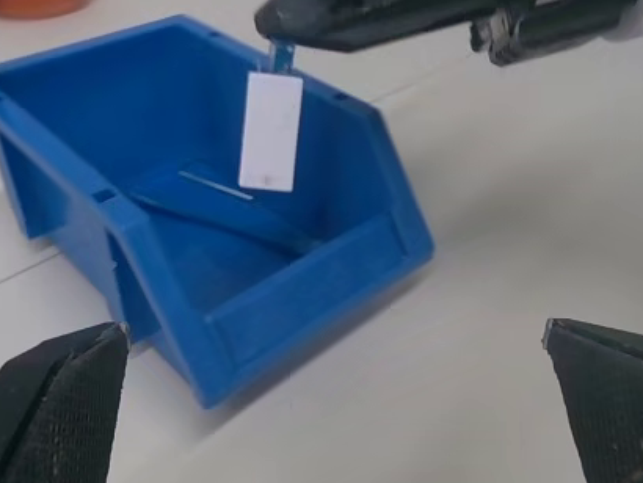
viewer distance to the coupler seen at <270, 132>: 21.8 centimetres
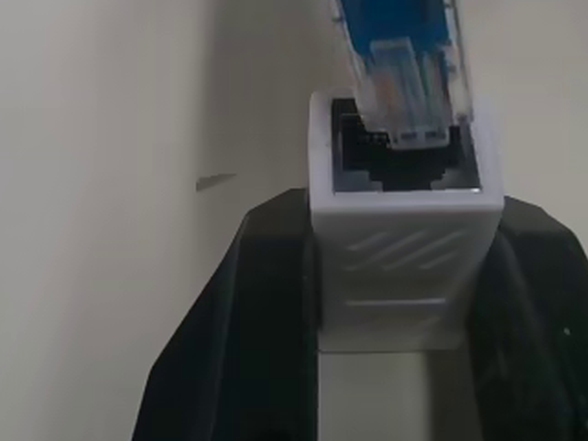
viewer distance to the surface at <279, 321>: 6.8 centimetres
